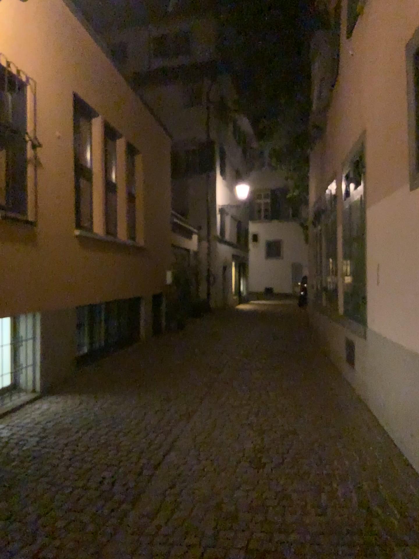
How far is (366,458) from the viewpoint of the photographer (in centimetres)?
369

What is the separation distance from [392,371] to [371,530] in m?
1.77

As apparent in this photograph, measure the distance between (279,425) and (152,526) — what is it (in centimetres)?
194

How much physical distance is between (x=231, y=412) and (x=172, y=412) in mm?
624

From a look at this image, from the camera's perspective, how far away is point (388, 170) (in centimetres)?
419

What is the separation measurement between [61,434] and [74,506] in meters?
1.29

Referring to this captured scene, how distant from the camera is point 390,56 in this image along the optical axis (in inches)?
155

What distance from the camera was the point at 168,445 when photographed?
4094mm

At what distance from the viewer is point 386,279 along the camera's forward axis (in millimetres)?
4395

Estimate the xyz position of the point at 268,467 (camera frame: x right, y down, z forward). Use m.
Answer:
(0.46, 1.48, 3.60)

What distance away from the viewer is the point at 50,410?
16.1 ft

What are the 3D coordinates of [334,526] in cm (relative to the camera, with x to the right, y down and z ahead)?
(74, 149, 277)

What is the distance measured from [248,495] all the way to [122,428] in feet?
5.69

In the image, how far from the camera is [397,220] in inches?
162

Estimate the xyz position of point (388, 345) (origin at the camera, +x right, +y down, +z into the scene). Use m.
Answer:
(1.65, 0.66, 4.32)

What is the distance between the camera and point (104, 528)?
283cm

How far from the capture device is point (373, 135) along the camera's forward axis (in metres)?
4.36
